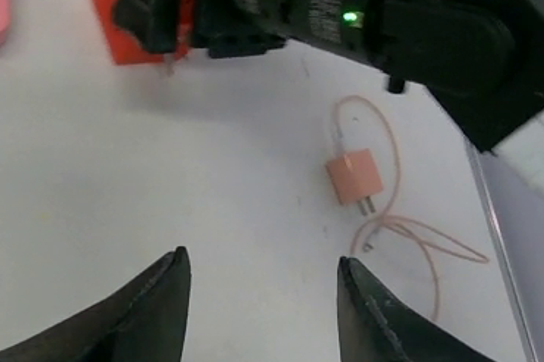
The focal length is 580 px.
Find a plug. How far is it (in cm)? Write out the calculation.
Position in the image: (354, 172)
Opposite edges: (336, 191), (379, 176)
Size in the image = sqrt((379 - 336)**2 + (191 - 176)**2) = 46 px
Real size ~ 4.2 cm
Distance from the camera = focal length * real size / size in the image = 580 * 4.2 / 46 = 53.0 cm
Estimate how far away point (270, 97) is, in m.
0.507
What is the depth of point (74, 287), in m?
0.351
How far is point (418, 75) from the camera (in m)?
0.244
